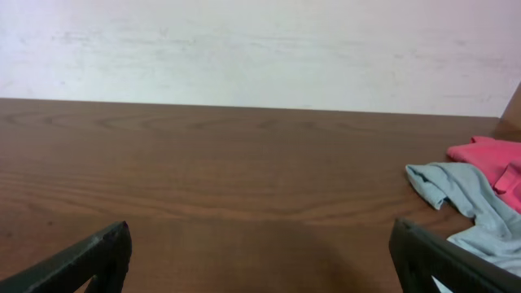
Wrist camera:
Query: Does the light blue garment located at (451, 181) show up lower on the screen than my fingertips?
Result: No
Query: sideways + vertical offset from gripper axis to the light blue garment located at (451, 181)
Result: Right by 25.8cm / down by 11.9cm
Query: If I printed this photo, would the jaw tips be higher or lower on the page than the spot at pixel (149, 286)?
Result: Higher
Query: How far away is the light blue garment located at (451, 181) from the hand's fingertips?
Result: Approximately 36.5cm
